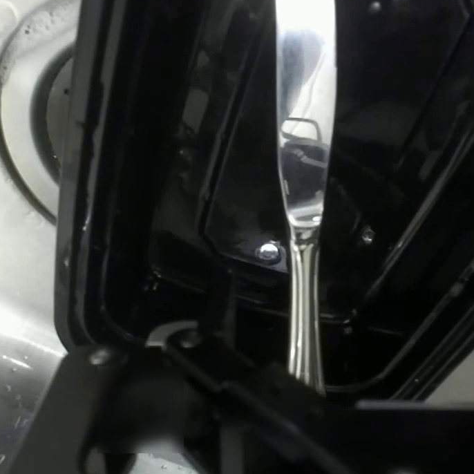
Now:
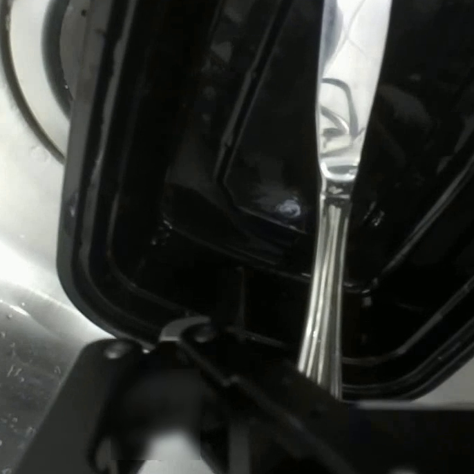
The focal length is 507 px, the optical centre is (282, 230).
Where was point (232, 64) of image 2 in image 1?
[203, 128]
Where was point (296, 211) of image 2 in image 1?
[274, 253]
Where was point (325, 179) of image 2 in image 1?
[293, 227]
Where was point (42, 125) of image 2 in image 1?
[34, 192]
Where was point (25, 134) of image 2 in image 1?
[19, 202]
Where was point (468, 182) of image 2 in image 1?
[428, 215]
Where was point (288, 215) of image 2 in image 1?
[267, 257]
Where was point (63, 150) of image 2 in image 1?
[54, 213]
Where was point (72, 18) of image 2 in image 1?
[56, 97]
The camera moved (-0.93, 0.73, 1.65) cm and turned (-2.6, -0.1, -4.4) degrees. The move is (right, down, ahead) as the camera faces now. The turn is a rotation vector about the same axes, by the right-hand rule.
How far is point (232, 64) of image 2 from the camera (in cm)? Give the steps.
Same point in image 1: (203, 128)
Lens distortion: small
With the camera's turn undone = (203, 128) rotated by (2.6, 0.1, 4.4) degrees = (212, 98)
Disparity in y = 98 - 64 = 34 px
Pixels from centre = 98 - 230 = -132 px
Depth = (focal length × move down - pixels from centre × move ahead) / disparity = (507 × 0.73 - (-132) × 1.65) / 34 = (370.11 - (-217.8)) / 34 = 587.91 / 34 = 17.3 cm
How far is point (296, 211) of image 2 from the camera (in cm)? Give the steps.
Same point in image 1: (274, 253)
Lens distortion: small
With the camera's turn undone = (274, 253) rotated by (2.6, 0.1, 4.4) degrees = (274, 229)
Disparity in x = 274 - 296 = -22 px
Pixels from centre = 274 - 282 = -8 px
Depth = (focal length × move right - pixels from centre × move ahead) / disparity = (507 × (-0.93) - (-8) × 1.65) / (-22) = (-471.51 - (-13.2)) / (-22) = -458.31 / (-22) = 20.8 cm
